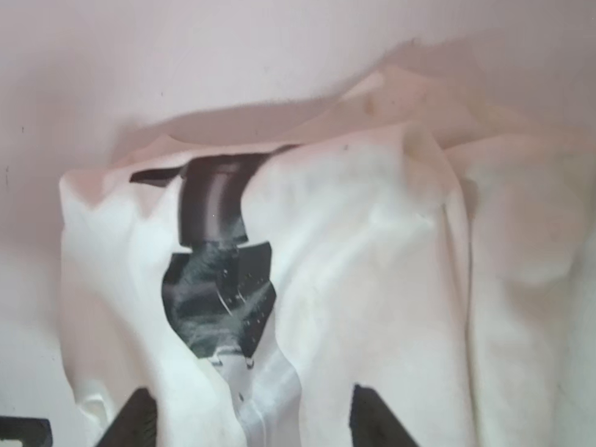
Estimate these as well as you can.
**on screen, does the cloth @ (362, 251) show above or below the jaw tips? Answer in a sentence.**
The cloth @ (362, 251) appears above the jaw tips in the picture.

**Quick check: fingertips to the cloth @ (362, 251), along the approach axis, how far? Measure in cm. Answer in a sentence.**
Projected onto the approach axis, the distance from the fingertips to the cloth @ (362, 251) comes to 6.8 centimetres.

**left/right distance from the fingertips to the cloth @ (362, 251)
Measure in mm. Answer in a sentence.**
The side-to-side move that centers the gripper on the cloth @ (362, 251) is 45 millimetres right.

